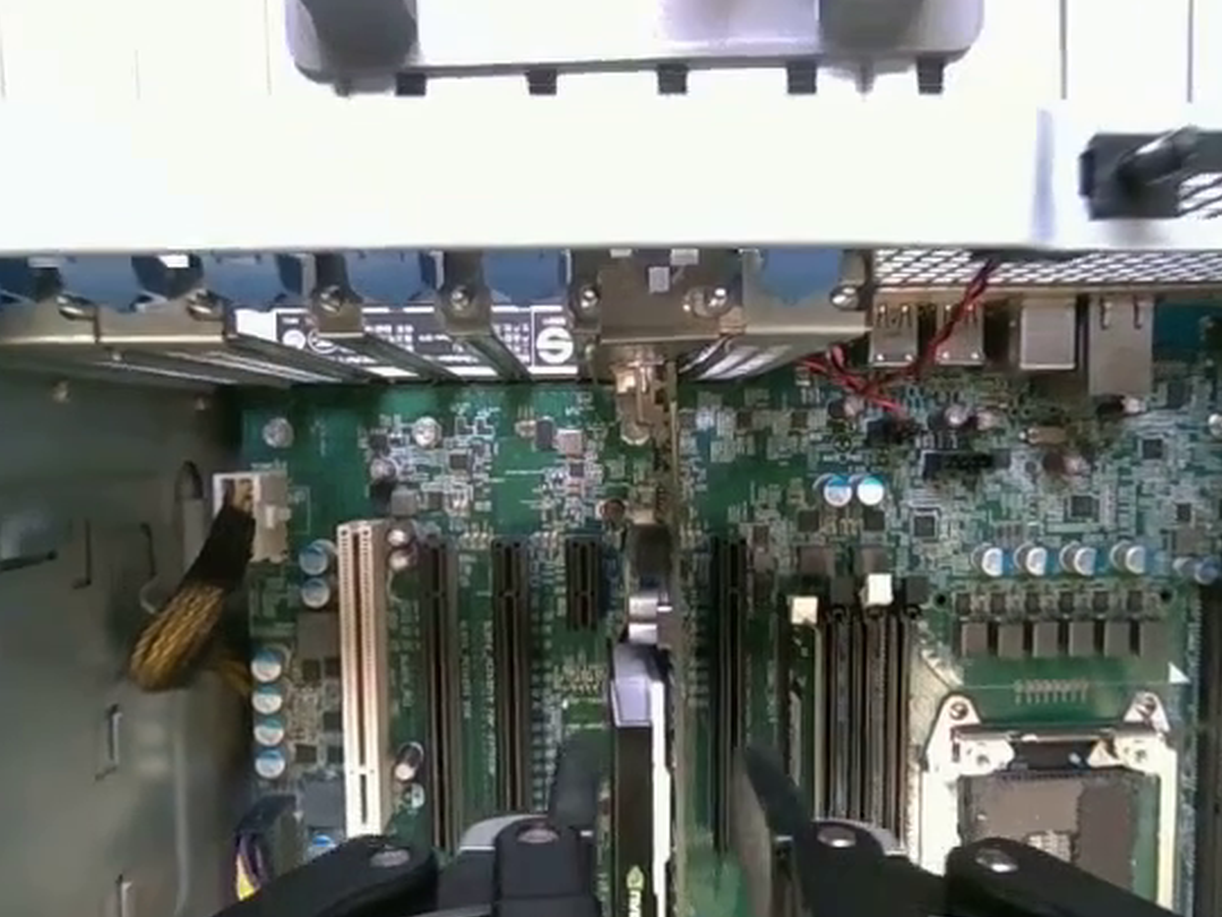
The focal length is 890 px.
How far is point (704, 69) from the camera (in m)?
0.266
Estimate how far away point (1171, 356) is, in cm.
25.2
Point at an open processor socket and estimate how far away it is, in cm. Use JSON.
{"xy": [1044, 791], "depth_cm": 25.6}
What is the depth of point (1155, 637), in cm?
25.4
